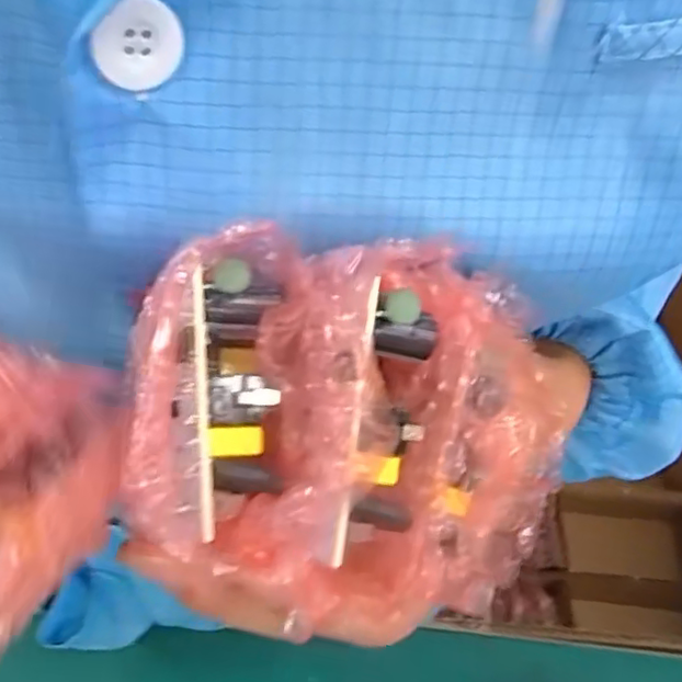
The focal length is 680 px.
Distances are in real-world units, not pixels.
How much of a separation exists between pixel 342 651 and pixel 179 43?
0.473 metres

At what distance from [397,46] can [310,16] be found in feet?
0.069

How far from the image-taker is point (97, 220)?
0.600 feet

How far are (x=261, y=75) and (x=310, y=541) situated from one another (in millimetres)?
109

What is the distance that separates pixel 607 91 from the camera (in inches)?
7.08

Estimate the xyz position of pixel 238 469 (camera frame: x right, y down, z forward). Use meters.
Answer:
(-0.023, 0.029, 0.148)

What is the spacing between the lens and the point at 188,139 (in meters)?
0.172

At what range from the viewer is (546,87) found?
0.581 feet

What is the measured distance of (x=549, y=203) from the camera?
189 mm

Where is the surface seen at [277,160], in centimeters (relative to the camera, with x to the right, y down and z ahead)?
(-1.6, -4.4, 17.8)

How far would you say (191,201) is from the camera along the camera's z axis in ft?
0.588

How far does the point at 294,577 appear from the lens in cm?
13.7

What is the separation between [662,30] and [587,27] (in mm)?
17

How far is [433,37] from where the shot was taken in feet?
0.556

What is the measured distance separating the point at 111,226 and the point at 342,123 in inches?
2.59

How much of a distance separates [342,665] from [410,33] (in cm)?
47.3

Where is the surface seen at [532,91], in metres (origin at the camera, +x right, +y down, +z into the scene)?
(0.047, -0.060, 0.177)

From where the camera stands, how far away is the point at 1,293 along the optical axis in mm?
207
